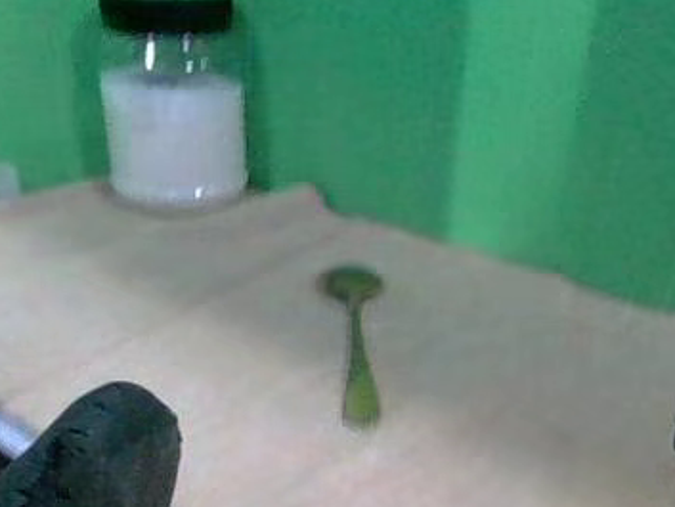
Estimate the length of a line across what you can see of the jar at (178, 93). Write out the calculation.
Real span ≈ 10.2 cm
Edges: (102, 97), (241, 91)
Span in pixels = √((241 - 102)² + (97 - 91)²) = 139 px
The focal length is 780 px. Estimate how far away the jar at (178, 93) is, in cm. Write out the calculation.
Distance = focal length · real span / span in pixels = 780 · 10.2 / 139 = 57.2 cm
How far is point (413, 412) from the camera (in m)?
0.382
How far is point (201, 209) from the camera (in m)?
0.595
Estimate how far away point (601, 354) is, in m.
0.441
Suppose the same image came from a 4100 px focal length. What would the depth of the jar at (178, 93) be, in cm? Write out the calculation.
Distance = focal length · real span / span in pixels = 4100 · 10.2 / 139 = 300.9 cm
